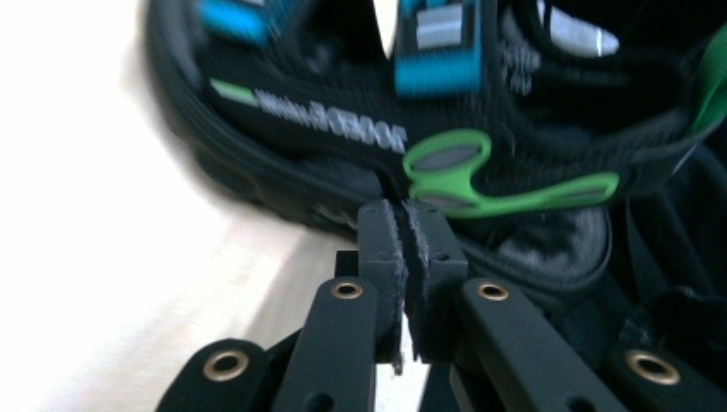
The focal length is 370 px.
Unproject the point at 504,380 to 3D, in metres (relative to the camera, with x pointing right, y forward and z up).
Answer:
(0.021, 0.054, -0.025)

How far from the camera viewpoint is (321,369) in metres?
0.05

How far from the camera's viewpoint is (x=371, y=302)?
2.70 inches

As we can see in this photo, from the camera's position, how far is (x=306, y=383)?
0.167 ft

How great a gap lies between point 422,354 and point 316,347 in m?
0.03

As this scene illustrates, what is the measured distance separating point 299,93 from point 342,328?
0.10 meters

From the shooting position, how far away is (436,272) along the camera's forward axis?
0.258ft

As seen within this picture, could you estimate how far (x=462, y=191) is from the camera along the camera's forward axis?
13.7 cm

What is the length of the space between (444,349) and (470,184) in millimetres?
69

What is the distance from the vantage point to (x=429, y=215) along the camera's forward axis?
0.10 meters

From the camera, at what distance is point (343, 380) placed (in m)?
0.05

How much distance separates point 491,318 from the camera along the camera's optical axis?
6.3 cm

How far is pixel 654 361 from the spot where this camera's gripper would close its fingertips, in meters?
0.07

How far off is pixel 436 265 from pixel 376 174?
2.47 inches

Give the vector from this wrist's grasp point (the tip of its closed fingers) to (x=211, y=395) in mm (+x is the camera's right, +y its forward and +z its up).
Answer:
(-30, -63, -18)

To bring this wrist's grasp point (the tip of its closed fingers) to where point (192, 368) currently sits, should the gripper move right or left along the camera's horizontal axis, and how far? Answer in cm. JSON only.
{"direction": "left", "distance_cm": 3.5}

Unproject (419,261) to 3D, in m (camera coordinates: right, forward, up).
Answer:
(0.012, 0.081, -0.012)

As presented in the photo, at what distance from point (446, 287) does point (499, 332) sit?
20 millimetres

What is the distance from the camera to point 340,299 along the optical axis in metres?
0.07

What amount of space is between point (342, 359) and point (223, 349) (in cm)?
1.9

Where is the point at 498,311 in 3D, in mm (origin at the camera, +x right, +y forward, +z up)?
(24, 65, -19)
